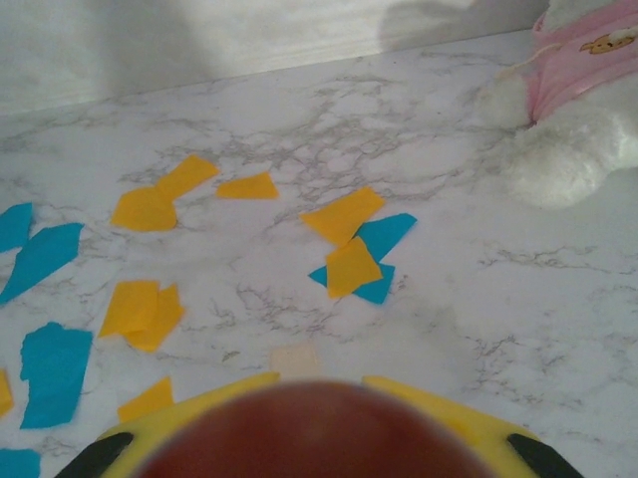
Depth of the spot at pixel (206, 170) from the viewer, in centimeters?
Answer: 43.6 cm
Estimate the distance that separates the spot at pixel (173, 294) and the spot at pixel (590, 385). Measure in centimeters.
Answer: 33.2 cm
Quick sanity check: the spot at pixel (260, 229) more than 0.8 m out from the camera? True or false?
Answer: False
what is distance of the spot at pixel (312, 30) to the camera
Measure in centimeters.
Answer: 49.5 cm
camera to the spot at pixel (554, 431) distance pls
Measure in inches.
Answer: 10.1 in
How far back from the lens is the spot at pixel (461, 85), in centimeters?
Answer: 47.0 cm
